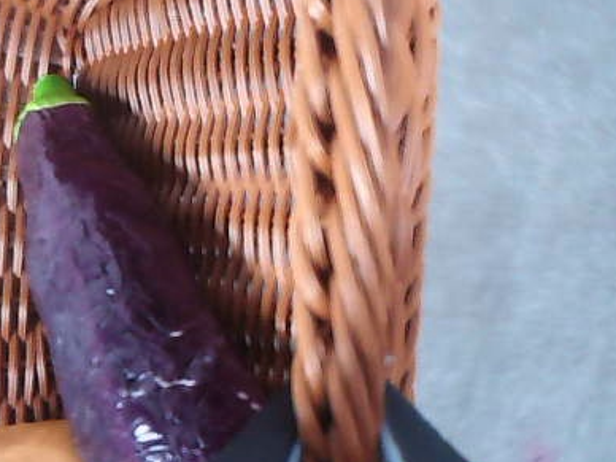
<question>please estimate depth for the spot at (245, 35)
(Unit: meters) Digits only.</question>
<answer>0.204</answer>
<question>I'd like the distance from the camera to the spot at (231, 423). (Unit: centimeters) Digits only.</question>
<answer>15.1</answer>
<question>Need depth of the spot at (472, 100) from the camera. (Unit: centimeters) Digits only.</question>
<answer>28.3</answer>
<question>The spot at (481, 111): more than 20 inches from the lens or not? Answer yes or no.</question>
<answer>No</answer>
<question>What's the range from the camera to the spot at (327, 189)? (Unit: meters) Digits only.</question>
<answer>0.104</answer>
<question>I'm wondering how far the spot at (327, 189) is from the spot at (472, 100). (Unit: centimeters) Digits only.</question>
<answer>19.5</answer>
